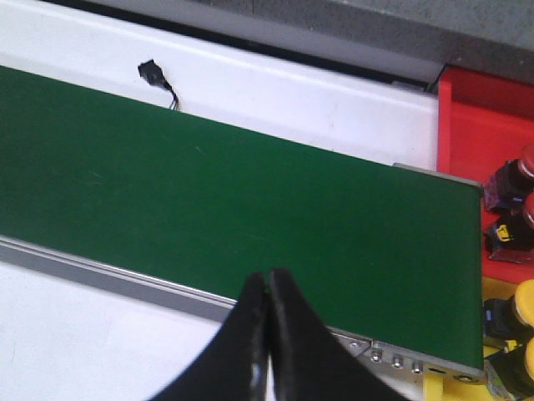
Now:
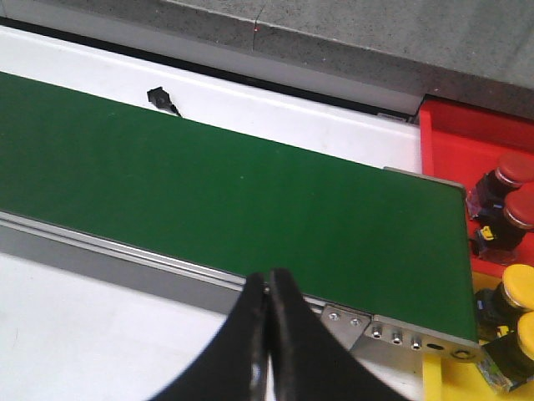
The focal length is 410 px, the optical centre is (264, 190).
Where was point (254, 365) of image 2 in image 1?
on the gripper
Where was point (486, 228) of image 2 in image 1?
[503, 227]
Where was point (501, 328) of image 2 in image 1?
[508, 342]
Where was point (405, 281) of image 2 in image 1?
[410, 302]
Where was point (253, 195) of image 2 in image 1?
[249, 203]
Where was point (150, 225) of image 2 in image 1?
[139, 244]
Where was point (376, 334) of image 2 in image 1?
[376, 359]
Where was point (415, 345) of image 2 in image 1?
[416, 370]
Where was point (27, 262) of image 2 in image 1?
[21, 269]
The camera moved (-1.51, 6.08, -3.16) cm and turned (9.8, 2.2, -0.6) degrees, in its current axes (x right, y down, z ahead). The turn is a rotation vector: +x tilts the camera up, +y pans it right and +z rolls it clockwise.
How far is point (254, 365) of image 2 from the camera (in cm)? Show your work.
Match in image 1: it moves with the camera, so can't triangulate
Depth ~ 7.0 cm
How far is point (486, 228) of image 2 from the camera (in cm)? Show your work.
Match in image 1: (503, 227)
Lens distortion: small
Corrected for the turn = (503, 227) rotated by (-9.8, -2.2, 0.6) degrees = (489, 300)
Shift in y = 300 - 228 = 72 px
Pixels from centre = 300 - 190 = 110 px
Depth = (focal length * move down - pixels from centre * move ahead) / shift = (410 * 6.08 - 110 * (-3.16)) / 72 = (2492.8 - (-347.6)) / 72 = 2840.4 / 72 = 39.5 cm
